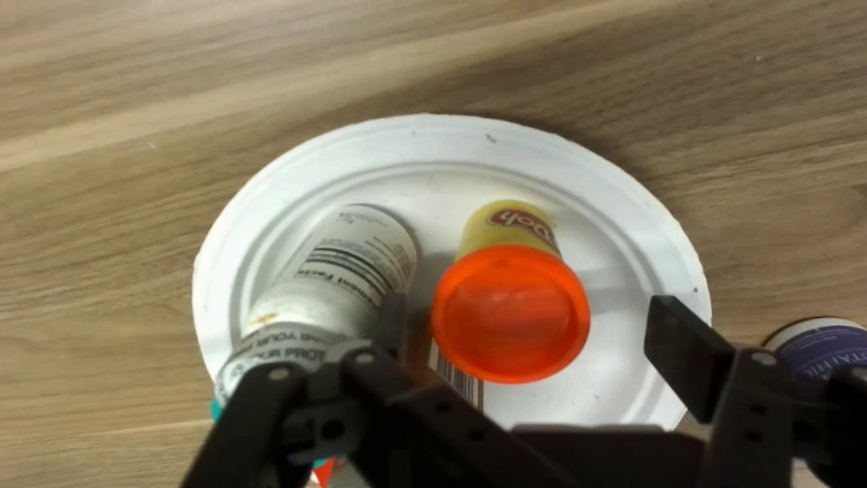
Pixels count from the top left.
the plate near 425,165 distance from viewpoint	17.3 cm.
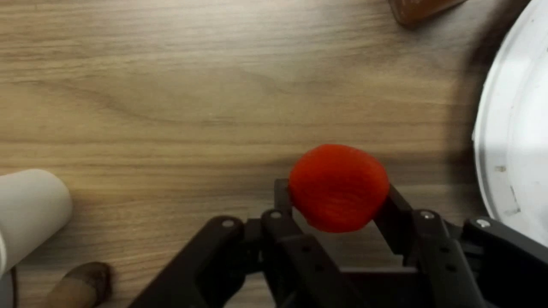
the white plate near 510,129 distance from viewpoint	16.5 cm.
